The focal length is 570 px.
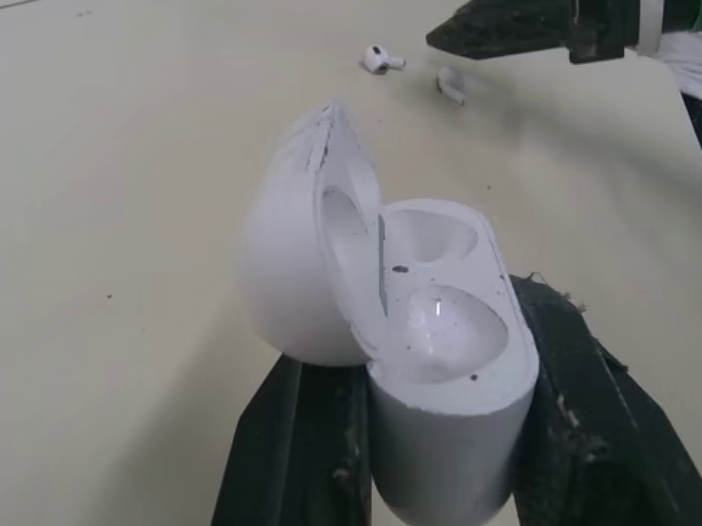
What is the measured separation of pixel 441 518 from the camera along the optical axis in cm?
7.1

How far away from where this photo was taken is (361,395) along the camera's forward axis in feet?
0.21

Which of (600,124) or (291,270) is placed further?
(600,124)

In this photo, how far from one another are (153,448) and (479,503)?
3.69 inches

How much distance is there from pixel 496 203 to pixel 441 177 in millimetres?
29

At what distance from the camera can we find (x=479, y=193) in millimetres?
266

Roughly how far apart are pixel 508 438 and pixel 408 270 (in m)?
0.03

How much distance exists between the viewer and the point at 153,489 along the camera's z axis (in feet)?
0.43

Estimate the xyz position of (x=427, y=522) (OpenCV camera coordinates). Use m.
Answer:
(0.010, 0.033, 0.072)

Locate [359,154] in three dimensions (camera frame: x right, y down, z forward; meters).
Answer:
(0.002, -0.017, 0.090)

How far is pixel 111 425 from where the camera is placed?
0.14 m

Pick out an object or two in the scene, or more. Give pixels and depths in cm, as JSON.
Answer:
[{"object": "case", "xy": [450, 392], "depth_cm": 6.2}]

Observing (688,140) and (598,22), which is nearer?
(598,22)

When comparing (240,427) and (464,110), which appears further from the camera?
(464,110)

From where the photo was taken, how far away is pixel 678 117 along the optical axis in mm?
431

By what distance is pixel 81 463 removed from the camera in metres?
0.13

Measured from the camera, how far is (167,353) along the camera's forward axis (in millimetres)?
159
